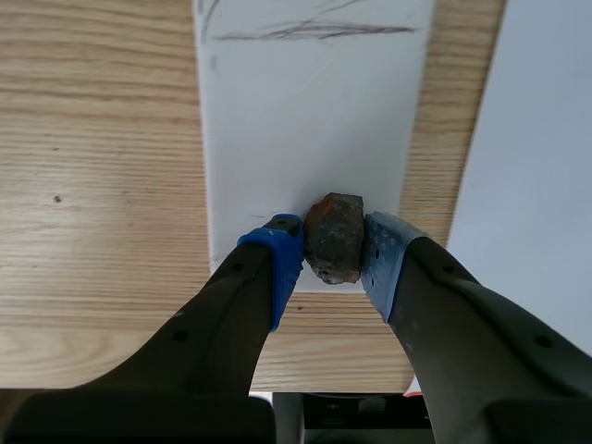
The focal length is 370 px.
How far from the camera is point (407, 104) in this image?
9.9cm

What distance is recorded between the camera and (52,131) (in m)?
0.112

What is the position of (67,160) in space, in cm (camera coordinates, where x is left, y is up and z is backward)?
(7.5, 2.2, -11.6)

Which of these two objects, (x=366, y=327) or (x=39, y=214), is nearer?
(x=39, y=214)

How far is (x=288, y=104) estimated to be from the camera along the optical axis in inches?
3.84

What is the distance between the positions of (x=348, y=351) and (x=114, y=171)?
0.379ft

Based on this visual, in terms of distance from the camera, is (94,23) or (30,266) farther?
(30,266)

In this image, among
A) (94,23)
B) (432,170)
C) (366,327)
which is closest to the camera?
(94,23)

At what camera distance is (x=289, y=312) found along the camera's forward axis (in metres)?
0.146

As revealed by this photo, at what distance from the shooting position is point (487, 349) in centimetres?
7.9

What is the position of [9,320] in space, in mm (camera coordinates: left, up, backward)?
(116, -37, -145)

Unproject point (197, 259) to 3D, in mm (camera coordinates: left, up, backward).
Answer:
(38, -11, -134)

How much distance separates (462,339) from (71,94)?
12.8 cm

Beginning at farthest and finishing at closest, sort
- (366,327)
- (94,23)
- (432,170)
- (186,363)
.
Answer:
(366,327), (432,170), (94,23), (186,363)

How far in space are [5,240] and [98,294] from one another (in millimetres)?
36

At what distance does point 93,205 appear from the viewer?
0.124 metres

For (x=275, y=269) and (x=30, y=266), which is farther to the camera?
(x=30, y=266)

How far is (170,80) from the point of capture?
10.7 centimetres

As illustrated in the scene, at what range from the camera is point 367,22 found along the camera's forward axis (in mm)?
90

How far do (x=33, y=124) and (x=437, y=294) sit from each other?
12.8cm

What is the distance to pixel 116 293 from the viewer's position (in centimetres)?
14.0

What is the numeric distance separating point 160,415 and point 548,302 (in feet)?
0.508

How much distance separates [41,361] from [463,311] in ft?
0.557
